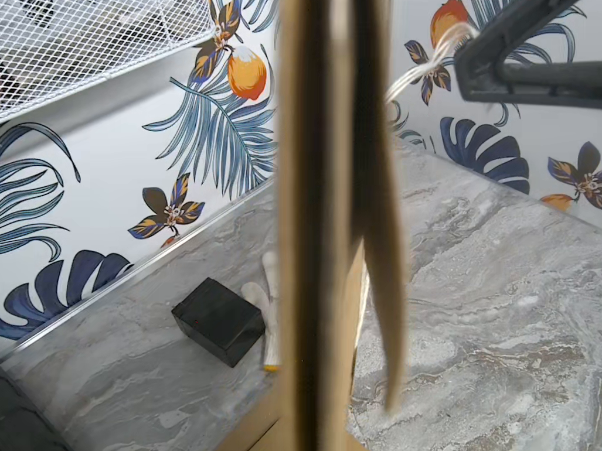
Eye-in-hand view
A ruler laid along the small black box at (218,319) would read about 11.1 cm.
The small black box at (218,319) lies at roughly 51.3 cm from the camera.
